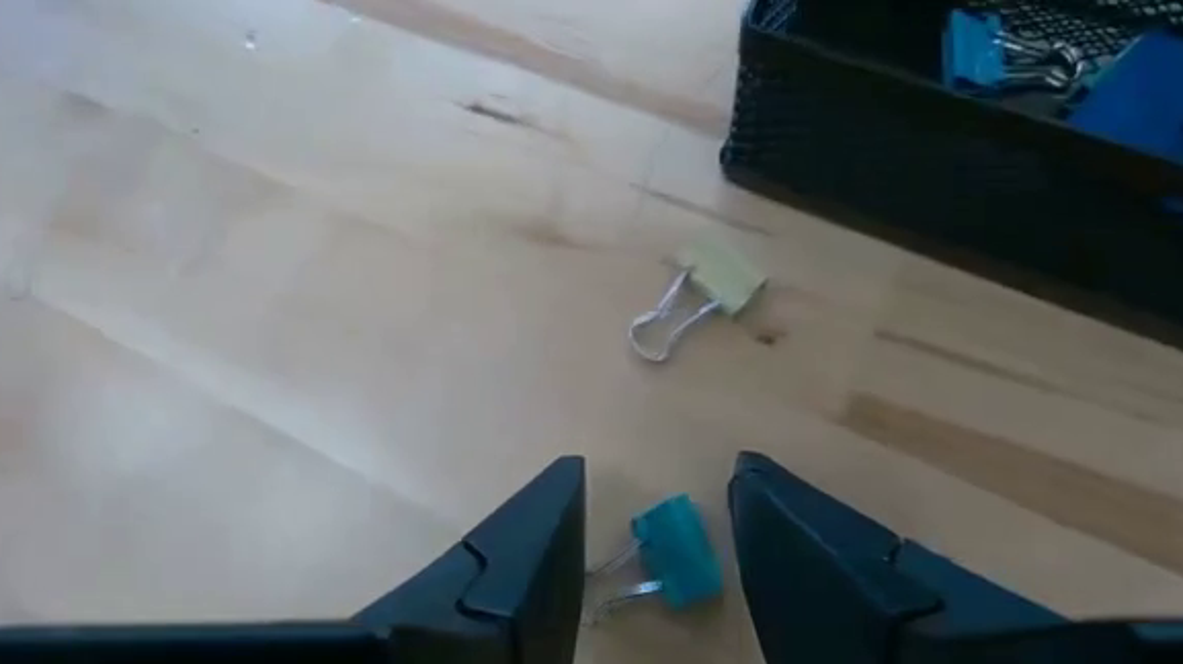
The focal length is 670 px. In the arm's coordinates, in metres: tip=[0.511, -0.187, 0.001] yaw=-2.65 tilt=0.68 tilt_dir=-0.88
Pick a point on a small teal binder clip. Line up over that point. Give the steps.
Small teal binder clip: pixel (675, 554)
Where the gripper would land: (670, 486)
Gap right in the picture ~ 0.001 m
Gap up in the picture ~ -0.012 m
Picture right, in the arm's axes = (cos(yaw), sin(yaw)) = (cos(-2.65), sin(-2.65)) = (-0.882, -0.472)
Picture up, in the arm's axes = (-sin(yaw), cos(yaw)) = (0.472, -0.882)
Move = gap right * picture right + gap up * picture up = 0.001 * (-0.882, -0.472) + (-0.012) * (0.472, -0.882) = (-0.007, 0.010) m
Target = tip + move = (0.511, -0.187) + (-0.007, 0.010) = (0.504, -0.177) m
Length of the move = sqrt((-0.007)**2 + 0.010**2) = 0.012 m
Lined up to begin with (within 0.02 m)? 0.012 < 0.02, so yes
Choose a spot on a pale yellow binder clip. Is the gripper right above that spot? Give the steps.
Pale yellow binder clip: pixel (700, 298)
Where the gripper would land: (670, 486)
Gap right in the picture ~ 0.006 m
Gap up in the picture ~ 0.033 m
Picture right, in the arm's axes = (cos(yaw), sin(yaw)) = (cos(-2.65), sin(-2.65)) = (-0.882, -0.472)
Picture up, in the arm's axes = (-sin(yaw), cos(yaw)) = (0.472, -0.882)
Move = gap right * picture right + gap up * picture up = 0.006 * (-0.882, -0.472) + 0.033 * (0.472, -0.882) = (0.010, -0.032) m
Target = tip + move = (0.511, -0.187) + (0.010, -0.032) = (0.521, -0.219) m
Length of the move = sqrt(0.010**2 + (-0.032)**2) = 0.034 m
Lined up (within 0.02 m)? 0.034 >= 0.02, so no
